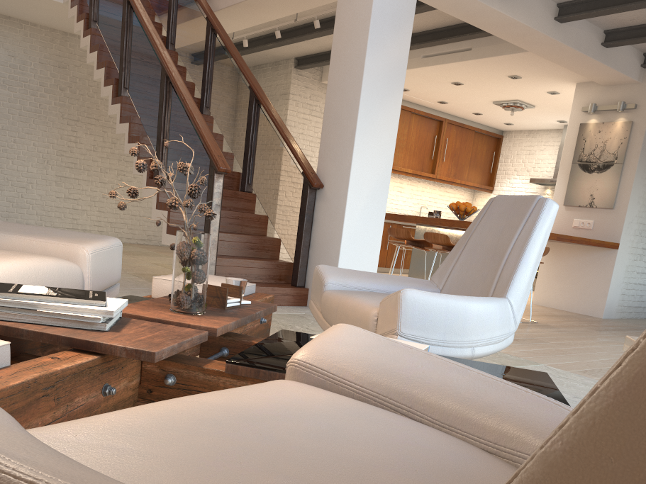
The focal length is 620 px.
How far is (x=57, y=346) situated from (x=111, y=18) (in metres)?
5.43

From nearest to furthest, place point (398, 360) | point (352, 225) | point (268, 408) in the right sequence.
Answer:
point (268, 408) → point (398, 360) → point (352, 225)

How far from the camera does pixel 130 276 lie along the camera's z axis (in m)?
5.92

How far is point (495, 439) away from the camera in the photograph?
3.19 feet

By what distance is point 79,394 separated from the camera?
1.46m

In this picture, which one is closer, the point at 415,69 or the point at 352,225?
the point at 352,225

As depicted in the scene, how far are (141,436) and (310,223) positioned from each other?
4.61 metres

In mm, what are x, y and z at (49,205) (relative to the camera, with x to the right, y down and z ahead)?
(-4022, -521, 9244)

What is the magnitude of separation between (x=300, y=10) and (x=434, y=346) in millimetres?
5388

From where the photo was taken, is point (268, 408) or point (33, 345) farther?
point (33, 345)

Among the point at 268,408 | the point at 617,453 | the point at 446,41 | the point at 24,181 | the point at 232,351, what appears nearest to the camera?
the point at 617,453

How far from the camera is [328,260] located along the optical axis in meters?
5.23

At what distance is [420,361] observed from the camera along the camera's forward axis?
1.21 m

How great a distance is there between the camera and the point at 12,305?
5.44ft

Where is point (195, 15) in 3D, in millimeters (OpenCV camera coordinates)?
(-1393, -2425, 7245)

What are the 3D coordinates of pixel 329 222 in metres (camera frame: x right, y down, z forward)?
(0.05, -0.16, 5.26)

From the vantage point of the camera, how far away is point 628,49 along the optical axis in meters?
7.38

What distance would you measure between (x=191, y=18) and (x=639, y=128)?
5.26 meters

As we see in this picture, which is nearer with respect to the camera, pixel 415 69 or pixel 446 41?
pixel 446 41

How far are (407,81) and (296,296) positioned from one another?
16.7 feet

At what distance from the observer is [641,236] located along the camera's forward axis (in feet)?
25.9

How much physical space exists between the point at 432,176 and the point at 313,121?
247 centimetres

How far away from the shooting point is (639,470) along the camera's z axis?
13.9 inches
